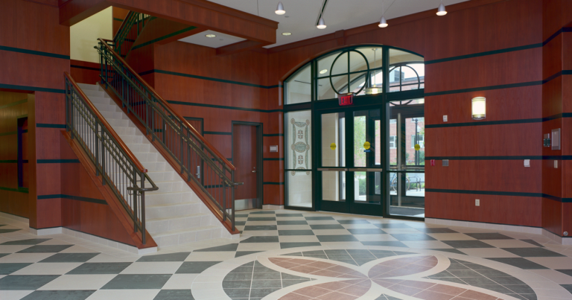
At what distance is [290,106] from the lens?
9.48 metres

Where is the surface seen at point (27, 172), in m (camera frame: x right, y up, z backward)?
(-4.85, -0.42, -7.52)

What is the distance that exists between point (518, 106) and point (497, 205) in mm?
1615

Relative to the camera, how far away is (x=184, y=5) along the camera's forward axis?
20.4ft

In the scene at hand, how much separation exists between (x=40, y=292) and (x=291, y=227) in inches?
161

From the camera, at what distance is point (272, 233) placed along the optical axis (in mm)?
6430

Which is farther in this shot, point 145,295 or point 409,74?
point 409,74

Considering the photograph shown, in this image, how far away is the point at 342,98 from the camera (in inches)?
338

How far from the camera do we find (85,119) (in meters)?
6.02

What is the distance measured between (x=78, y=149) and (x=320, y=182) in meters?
4.99

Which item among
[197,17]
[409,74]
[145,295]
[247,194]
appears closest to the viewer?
[145,295]

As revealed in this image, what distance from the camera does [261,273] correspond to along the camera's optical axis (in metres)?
4.25

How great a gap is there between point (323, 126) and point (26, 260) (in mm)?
6114

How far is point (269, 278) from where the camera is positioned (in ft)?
13.4

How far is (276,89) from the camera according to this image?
959 cm

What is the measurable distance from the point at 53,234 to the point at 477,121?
7.16 metres

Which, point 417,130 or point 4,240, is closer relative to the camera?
point 4,240

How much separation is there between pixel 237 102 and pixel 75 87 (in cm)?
357

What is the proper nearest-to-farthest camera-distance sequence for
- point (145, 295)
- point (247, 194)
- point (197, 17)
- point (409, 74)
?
point (145, 295) < point (197, 17) < point (409, 74) < point (247, 194)

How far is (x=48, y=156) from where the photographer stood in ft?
21.0

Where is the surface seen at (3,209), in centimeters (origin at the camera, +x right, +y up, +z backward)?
(-576, -121, -818)

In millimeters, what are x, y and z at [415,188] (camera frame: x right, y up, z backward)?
(2435, -730, -7562)
